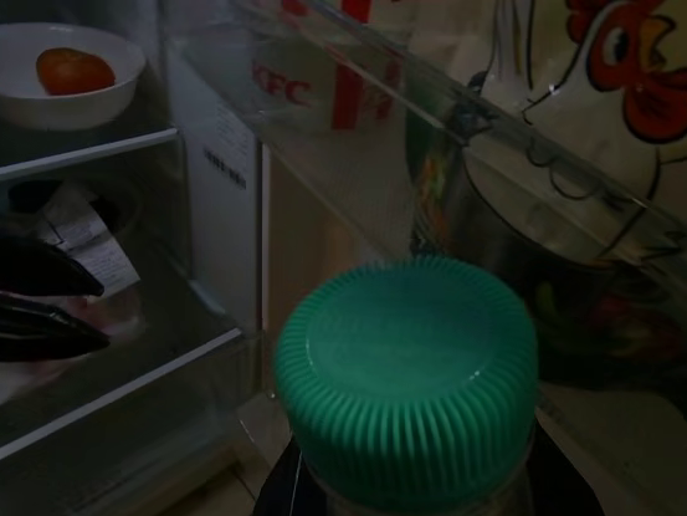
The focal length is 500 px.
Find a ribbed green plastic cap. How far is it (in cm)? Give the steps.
Pixel: (405, 367)
Opposite edges: (286, 410), (537, 366)
Apparent span = sqrt((537 - 286)^2 + (410 - 366)^2) = 255 px
True span: about 3.1 cm
Distance from the camera = focal length * true span / apparent span = 500 * 3.1 / 255 = 6.1 cm
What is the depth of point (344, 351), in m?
0.063
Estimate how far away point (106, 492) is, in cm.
54.7
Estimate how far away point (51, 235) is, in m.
0.490
